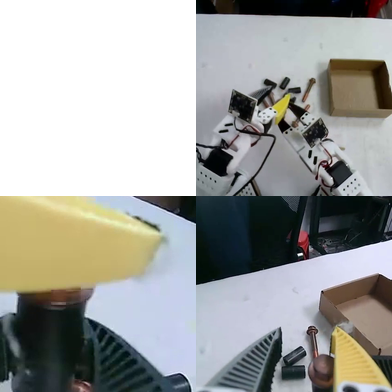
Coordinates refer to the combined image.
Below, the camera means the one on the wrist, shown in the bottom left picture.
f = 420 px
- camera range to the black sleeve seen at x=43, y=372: 4.7 inches
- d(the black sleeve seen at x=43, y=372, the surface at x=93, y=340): 0.7 inches
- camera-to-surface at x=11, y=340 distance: 4.7 inches
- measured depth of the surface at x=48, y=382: 4.7 inches
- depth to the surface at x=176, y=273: 16.0 inches
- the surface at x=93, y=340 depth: 4.6 inches
